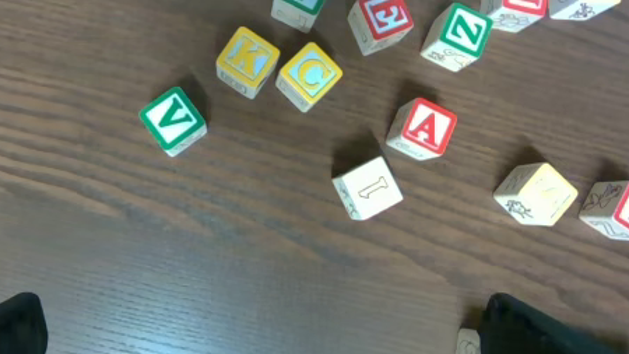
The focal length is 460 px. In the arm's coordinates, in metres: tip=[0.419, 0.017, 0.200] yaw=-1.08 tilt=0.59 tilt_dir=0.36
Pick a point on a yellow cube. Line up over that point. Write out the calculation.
Yellow cube: pixel (248, 59)
Spot straight below the gripper: (230, 253)
Gap right in the picture ≈ 0.009 m
Gap up in the picture ≈ 0.120 m
Picture right, in the arm's axes = (cos(yaw), sin(yaw)) = (cos(-1.08), sin(-1.08)) = (0.471, -0.882)
Picture up, in the arm's axes = (-sin(yaw), cos(yaw)) = (0.882, 0.471)
Move = gap right · picture right + gap up · picture up = 0.009 · (0.471, -0.882) + 0.120 · (0.882, 0.471) = (0.110, 0.049) m
Goal = tip + move = (0.419, 0.017) + (0.110, 0.049) = (0.529, 0.066) m
Distance to move = √(0.110² + 0.049²) = 0.120 m
Lined up to begin with (within 0.02 m)? 0.120 ≥ 0.02, so no
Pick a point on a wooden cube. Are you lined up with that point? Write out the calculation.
Wooden cube: pixel (537, 195)
Spot straight below the gripper: (230, 253)
Gap right in the picture ≈ 0.192 m
Gap up in the picture ≈ 0.038 m
Picture right, in the arm's axes = (cos(yaw), sin(yaw)) = (cos(-1.08), sin(-1.08)) = (0.471, -0.882)
Picture up, in the arm's axes = (-sin(yaw), cos(yaw)) = (0.882, 0.471)
Move = gap right · picture right + gap up · picture up = 0.192 · (0.471, -0.882) + 0.038 · (0.882, 0.471) = (0.124, -0.151) m
Goal = tip + move = (0.419, 0.017) + (0.124, -0.151) = (0.543, -0.134) m
Distance to move = √(0.124² + (-0.151)²) = 0.195 m
Lined up (within 0.02 m)? 0.195 ≥ 0.02, so no
